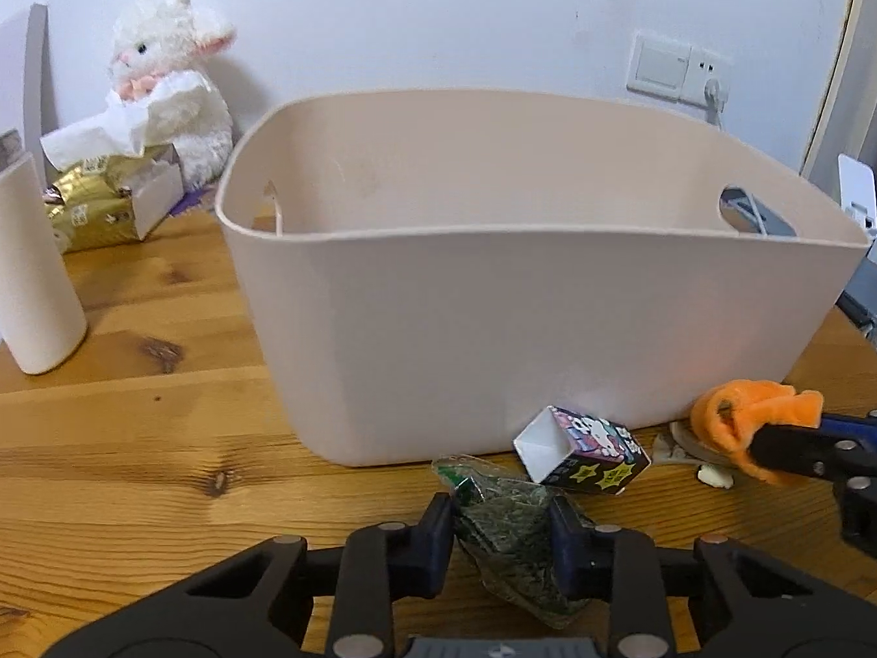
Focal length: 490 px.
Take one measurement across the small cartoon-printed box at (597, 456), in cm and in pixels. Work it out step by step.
Real span ≈ 5.4 cm
Endpoints: (516, 437), (644, 468)
Apparent span = √((644 − 516)² + (468 − 437)²) = 132 px
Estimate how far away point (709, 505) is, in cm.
21.4
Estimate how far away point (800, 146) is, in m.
0.673
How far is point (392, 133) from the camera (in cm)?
27.0
